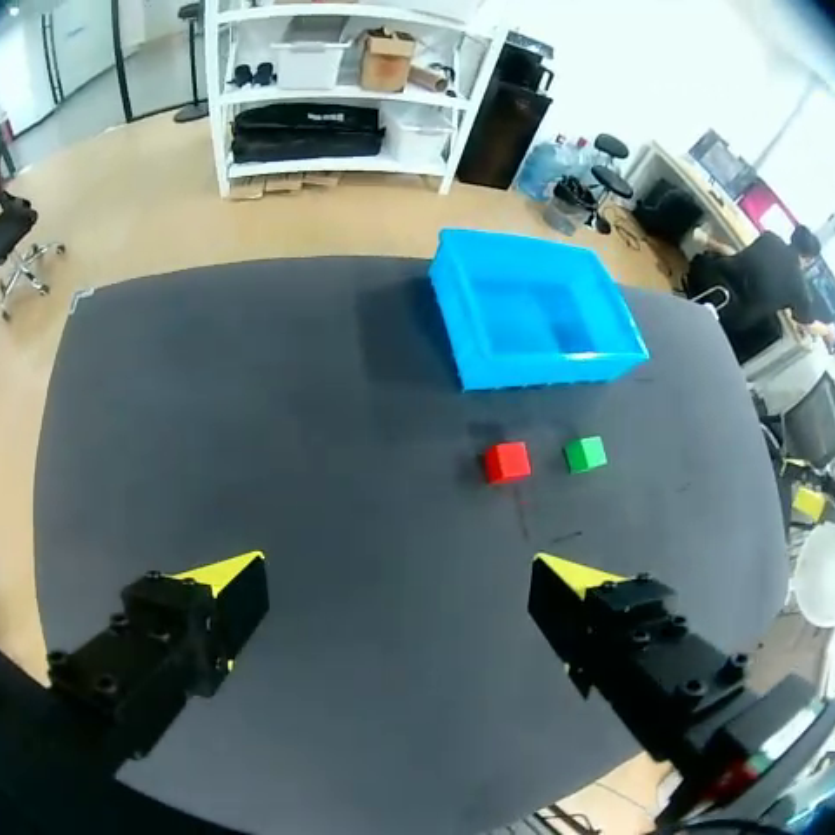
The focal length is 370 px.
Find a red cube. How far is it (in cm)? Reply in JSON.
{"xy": [505, 461], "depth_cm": 30.8}
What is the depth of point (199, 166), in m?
1.441
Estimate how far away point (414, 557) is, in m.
0.290
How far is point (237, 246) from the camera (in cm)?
128.0
